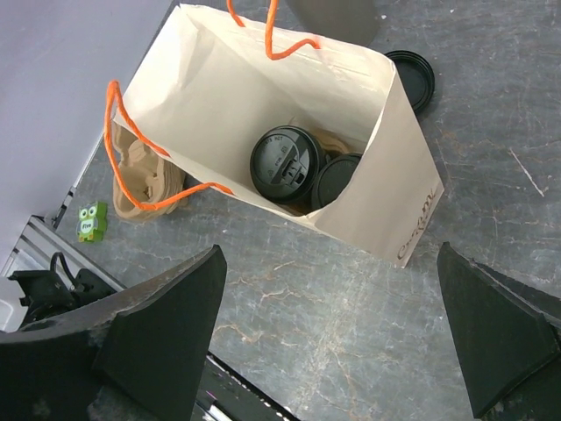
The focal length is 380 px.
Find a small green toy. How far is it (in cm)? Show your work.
Location: (92, 214)
Opposite edges: (92, 203), (92, 241)
Span in the image = 241 - 203 = 38 px
Physical span ≈ 6.9 cm
Distance from the camera = focal length * physical span / span in the image = 380 * 6.9 / 38 = 69.0 cm
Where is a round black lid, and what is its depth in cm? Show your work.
Location: (335, 175)
Opposite edges: (312, 206), (351, 154)
Span in the image = sqrt((351 - 312)^2 + (206 - 154)^2) = 65 px
Physical span ≈ 6.8 cm
Distance from the camera = focal length * physical span / span in the image = 380 * 6.8 / 65 = 39.8 cm
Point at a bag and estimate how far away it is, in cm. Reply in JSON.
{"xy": [214, 91], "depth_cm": 37.5}
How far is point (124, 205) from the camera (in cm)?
57.6
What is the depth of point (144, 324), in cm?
8.7
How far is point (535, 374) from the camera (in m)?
0.08
